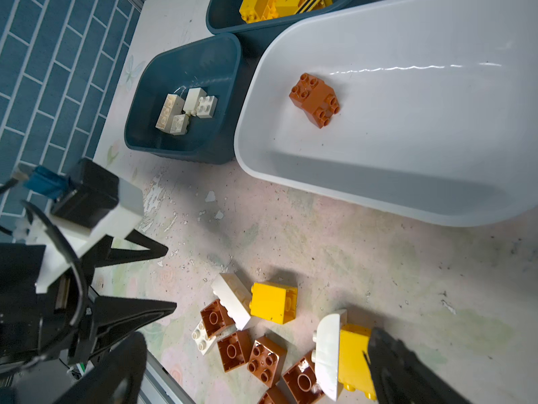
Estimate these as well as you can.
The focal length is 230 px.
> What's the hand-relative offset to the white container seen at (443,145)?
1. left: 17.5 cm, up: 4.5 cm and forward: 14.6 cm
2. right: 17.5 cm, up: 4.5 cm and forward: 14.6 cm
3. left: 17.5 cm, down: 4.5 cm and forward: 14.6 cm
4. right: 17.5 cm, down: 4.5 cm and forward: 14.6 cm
2. right: 17.5 cm, up: 4.5 cm and forward: 14.6 cm
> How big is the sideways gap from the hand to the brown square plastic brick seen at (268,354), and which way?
Right: 1.9 cm.
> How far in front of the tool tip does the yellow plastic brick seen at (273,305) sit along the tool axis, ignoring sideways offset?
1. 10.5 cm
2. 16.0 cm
1. 10.5 cm
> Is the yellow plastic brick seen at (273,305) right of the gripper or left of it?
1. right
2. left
1. right
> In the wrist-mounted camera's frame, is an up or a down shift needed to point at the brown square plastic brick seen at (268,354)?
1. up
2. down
2. down
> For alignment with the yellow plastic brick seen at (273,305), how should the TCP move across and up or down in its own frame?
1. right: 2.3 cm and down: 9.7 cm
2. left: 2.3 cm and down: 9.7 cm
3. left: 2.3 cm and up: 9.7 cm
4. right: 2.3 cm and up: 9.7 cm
1. right: 2.3 cm and down: 9.7 cm
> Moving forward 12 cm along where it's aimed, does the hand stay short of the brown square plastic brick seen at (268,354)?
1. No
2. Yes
1. No
